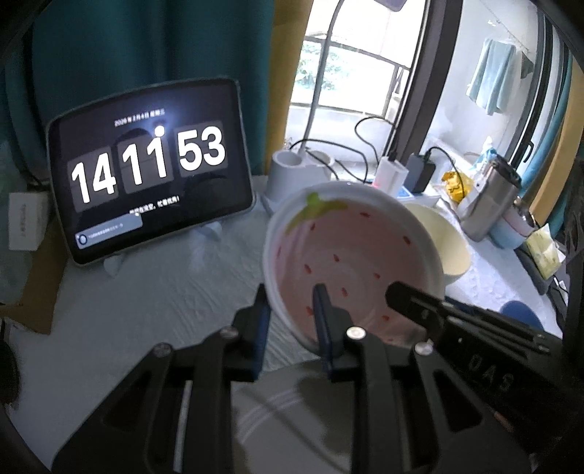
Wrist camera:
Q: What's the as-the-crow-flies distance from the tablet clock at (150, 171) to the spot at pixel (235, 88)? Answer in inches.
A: approximately 5.5 in
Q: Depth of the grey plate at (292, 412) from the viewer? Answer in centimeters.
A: approximately 14.0 cm
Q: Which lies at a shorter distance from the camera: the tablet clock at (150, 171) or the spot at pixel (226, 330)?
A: the spot at pixel (226, 330)
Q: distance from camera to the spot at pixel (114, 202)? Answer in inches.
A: approximately 7.2 in
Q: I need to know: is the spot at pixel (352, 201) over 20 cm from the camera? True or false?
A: false
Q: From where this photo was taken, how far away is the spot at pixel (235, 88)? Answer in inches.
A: approximately 8.8 in
